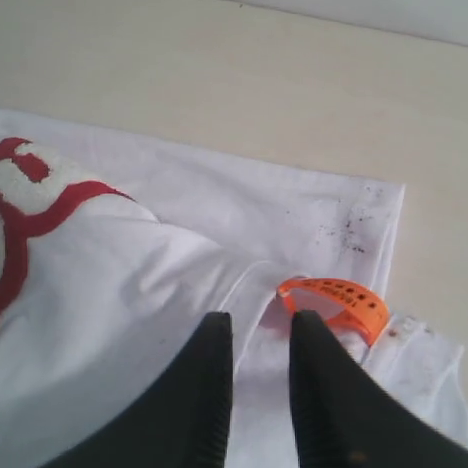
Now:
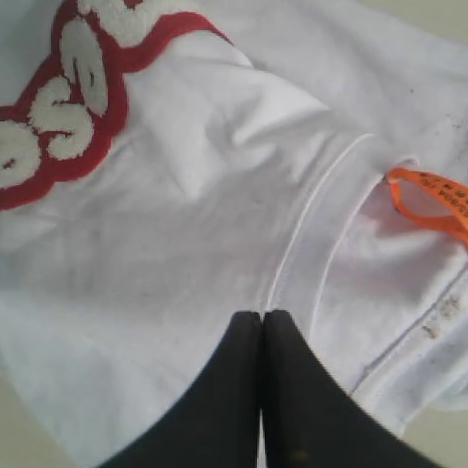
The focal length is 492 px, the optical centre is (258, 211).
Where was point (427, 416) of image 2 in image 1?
out of view
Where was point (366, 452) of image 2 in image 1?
on the gripper
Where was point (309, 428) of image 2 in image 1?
on the gripper
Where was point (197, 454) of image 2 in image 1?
on the gripper
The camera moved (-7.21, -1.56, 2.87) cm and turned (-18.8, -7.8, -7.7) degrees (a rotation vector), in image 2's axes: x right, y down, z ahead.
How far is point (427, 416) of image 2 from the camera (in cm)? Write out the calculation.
In image 1: out of view, so can't triangulate
Depth by eye ≈ 21.5 cm
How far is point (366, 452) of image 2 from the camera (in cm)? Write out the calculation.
In image 1: it moves with the camera, so can't triangulate
Depth by eye ≈ 6.4 cm
